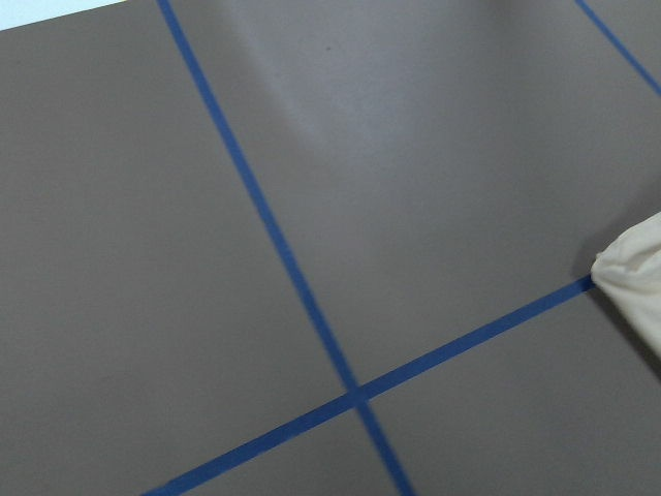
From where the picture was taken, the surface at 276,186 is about 37.7 cm away.
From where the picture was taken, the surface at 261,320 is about 33.4 cm away.
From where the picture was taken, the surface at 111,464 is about 29.2 cm away.
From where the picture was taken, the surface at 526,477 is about 30.8 cm away.
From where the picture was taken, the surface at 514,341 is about 34.3 cm away.
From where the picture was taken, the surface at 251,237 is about 35.8 cm away.
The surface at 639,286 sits 35.9 cm from the camera.
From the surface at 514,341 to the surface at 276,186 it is 21.1 cm.
